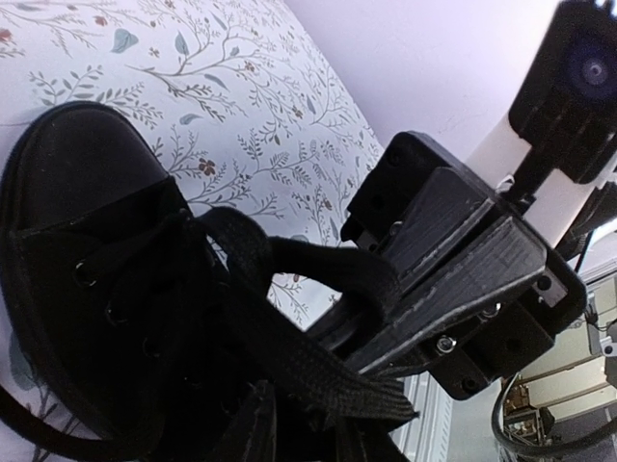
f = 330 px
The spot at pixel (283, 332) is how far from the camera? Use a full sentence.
In camera coordinates, the spot at pixel (283, 332) has a depth of 62mm.
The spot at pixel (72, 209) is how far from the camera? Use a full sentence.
In camera coordinates, the spot at pixel (72, 209) has a depth of 90mm.
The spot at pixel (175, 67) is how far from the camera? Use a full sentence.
In camera coordinates, the spot at pixel (175, 67) has a depth of 218mm.
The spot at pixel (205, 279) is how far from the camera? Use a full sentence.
In camera coordinates, the spot at pixel (205, 279) has a depth of 112mm.
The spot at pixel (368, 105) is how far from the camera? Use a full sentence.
In camera coordinates, the spot at pixel (368, 105) has a depth of 602mm.
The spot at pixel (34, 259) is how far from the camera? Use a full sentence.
In camera coordinates, the spot at pixel (34, 259) has a depth of 78mm.
